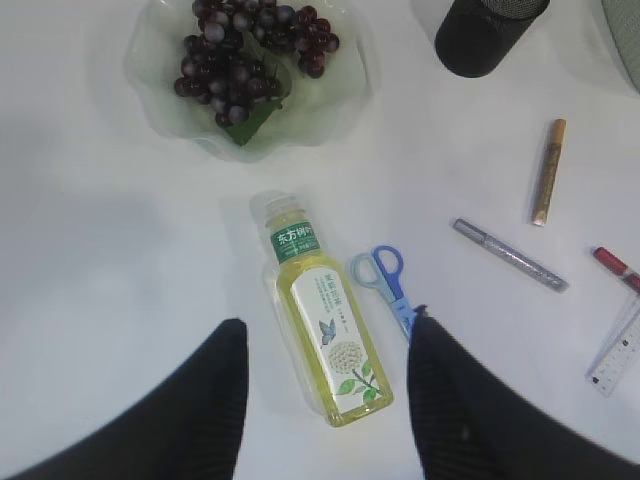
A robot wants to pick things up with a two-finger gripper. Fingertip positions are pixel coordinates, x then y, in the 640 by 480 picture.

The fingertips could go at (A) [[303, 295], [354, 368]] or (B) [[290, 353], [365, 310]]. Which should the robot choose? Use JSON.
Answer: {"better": "B", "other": "too_narrow"}

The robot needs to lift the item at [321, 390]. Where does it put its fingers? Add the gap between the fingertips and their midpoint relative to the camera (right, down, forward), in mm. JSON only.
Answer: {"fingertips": [[274, 319], [358, 286]], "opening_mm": 83, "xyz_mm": [-3, 72, 447]}

